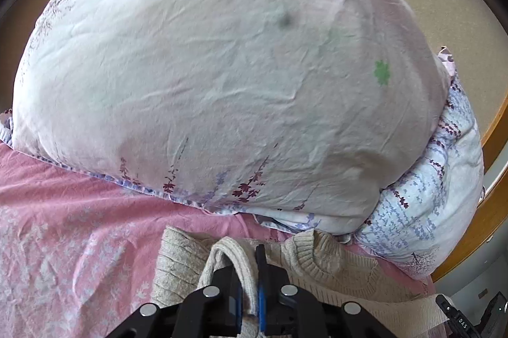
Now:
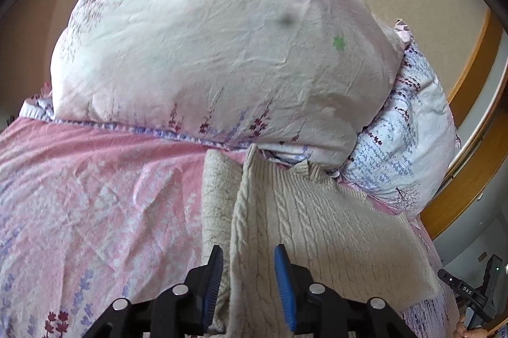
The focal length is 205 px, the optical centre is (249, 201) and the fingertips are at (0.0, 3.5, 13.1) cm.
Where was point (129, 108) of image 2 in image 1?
[72, 155]
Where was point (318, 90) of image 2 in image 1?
[343, 147]
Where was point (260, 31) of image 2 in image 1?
[256, 40]
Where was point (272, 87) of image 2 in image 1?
[268, 140]
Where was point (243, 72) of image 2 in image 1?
[221, 114]
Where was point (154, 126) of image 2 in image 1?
[110, 175]
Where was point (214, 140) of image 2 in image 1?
[187, 200]
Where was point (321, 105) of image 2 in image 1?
[344, 166]
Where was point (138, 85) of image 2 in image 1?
[76, 128]
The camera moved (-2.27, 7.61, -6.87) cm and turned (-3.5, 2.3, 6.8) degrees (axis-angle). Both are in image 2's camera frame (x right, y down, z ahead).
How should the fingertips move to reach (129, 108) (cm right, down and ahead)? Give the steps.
In image 1: (72, 155)
Lens distortion: too large to triangulate
Depth by eye ≈ 18.0 cm
Right of the camera ≈ -13.3 cm
Down from the camera ≈ -10.4 cm
Offset = (right, down, depth) − fingertips = (-13.3, -10.4, 18.0) − (0.0, 3.5, 13.1) = (-13.3, -13.9, 4.9) cm
If I closed now, would that point be between the fingertips? no
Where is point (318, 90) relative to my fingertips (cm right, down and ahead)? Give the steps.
In image 1: (343, 147)
Lens distortion: too large to triangulate
Depth by eye ≈ 21.4 cm
Right of the camera ≈ 8.4 cm
Down from the camera ≈ -13.6 cm
Offset = (right, down, depth) − fingertips = (8.4, -13.6, 21.4) − (0.0, 3.5, 13.1) = (8.4, -17.1, 8.3) cm
If I closed now, would that point be between the fingertips? no
